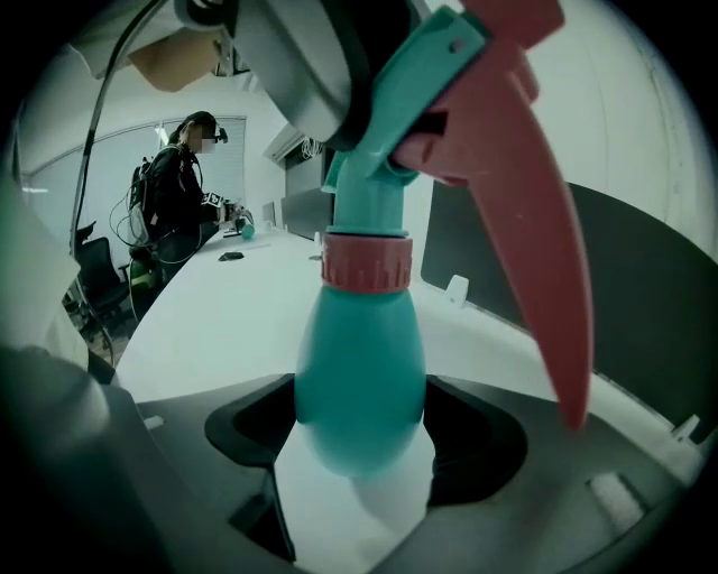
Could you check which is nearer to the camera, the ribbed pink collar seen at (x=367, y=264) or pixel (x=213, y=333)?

the ribbed pink collar seen at (x=367, y=264)

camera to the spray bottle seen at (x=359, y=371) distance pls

0.067 m

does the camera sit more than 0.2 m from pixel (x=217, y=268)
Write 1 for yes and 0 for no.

1

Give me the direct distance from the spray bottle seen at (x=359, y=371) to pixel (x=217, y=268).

0.595 m

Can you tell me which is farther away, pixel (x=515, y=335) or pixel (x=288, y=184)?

pixel (x=288, y=184)

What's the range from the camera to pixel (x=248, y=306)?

0.271 m

